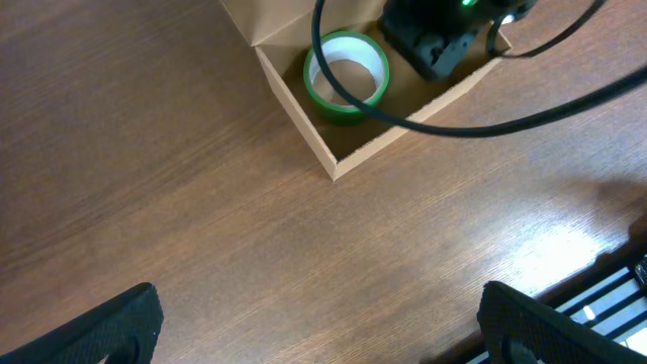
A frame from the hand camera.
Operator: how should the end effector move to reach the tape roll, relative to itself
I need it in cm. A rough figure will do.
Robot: Right: 3 centimeters, up: 5 centimeters, forward: 33 centimeters
